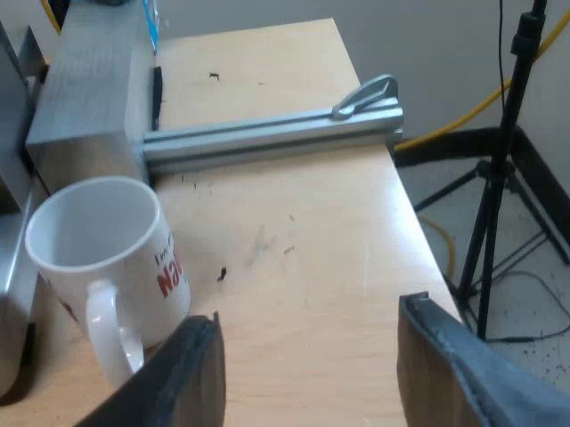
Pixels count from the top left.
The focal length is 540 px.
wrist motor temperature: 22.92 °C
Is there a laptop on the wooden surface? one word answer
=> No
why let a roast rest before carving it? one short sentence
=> Resting lets the juices settle back into the meat so less runs out when you cut it.
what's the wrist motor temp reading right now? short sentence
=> The wrist motor temperature reads 22.92 °C.
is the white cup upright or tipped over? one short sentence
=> The white cup is standing upright.
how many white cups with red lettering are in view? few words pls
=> Just one
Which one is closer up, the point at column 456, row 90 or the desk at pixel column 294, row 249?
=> The desk at pixel column 294, row 249
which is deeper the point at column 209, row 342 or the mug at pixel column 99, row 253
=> The mug at pixel column 99, row 253
